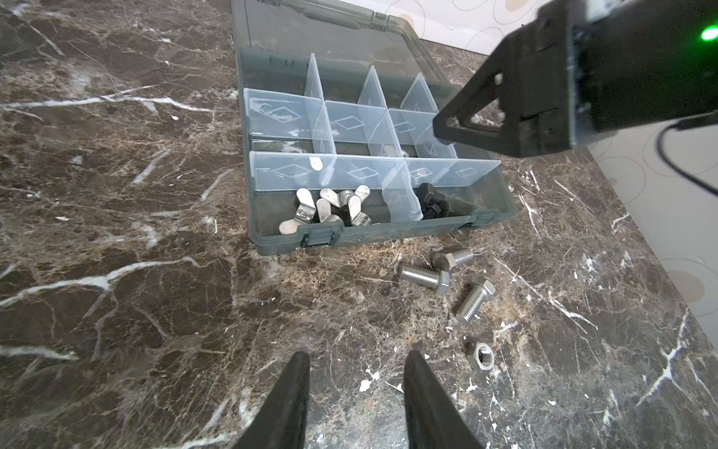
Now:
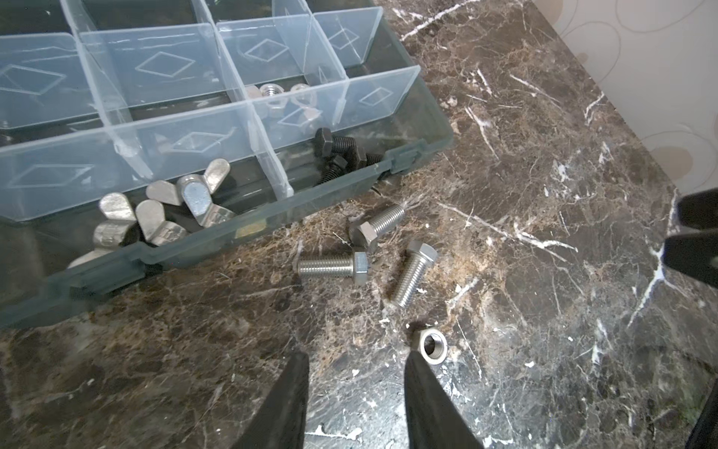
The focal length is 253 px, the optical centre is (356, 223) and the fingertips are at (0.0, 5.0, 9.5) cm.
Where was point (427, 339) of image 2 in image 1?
[480, 350]
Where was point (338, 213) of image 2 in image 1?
[425, 243]
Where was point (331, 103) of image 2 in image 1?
[439, 169]
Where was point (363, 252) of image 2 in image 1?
[447, 272]
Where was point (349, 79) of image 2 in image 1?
[458, 159]
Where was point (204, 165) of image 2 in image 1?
[355, 186]
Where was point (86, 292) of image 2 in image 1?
[305, 241]
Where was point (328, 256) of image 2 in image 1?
[421, 268]
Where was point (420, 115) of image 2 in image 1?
[492, 192]
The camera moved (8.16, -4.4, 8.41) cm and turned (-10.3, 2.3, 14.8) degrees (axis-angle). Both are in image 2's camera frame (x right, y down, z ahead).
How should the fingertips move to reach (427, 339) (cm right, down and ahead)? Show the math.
Same point in image 1: (480, 350)
Lens distortion: small
With the camera's turn undone = (480, 350) rotated by (10.3, -2.3, -14.8) degrees = (481, 265)
Disparity in y = 265 - 339 = -74 px
Pixels from centre = 265 - 223 = 42 px
Depth = (focal length × move down - pixels from centre × move ahead) / disparity = (253 × (-4.4) - 42 × 8.41) / (-74) = (-1113.2 - 353.22) / (-74) = -1466.42 / (-74) = 19.8 cm
Right of the camera ≈ 5.6 cm
Down from the camera ≈ 8.5 cm
Offset = (right, down, depth) - fingertips = (5.6, 8.5, 19.8) - (0.0, 5.0, 9.5) = (5.6, 3.5, 10.3) cm
Between the fingers? no
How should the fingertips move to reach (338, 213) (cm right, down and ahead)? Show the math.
Same point in image 1: (425, 243)
Lens distortion: small
With the camera's turn undone = (425, 243) rotated by (10.3, -2.3, -14.8) degrees = (412, 181)
Disparity in x = 412 - 338 = 74 px
Pixels from centre = 412 - 356 = 56 px
Depth = (focal length × move right - pixels from centre × move ahead) / disparity = (253 × 8.16 - 56 × 8.41) / 74 = (2064.48 - 470.96) / 74 = 1593.52 / 74 = 21.5 cm
Right of the camera ≈ -1.5 cm
Down from the camera ≈ -0.7 cm
Offset = (right, down, depth) - fingertips = (-1.5, -0.7, 21.5) - (0.0, 5.0, 9.5) = (-1.5, -5.7, 12.0) cm
Between the fingers? no
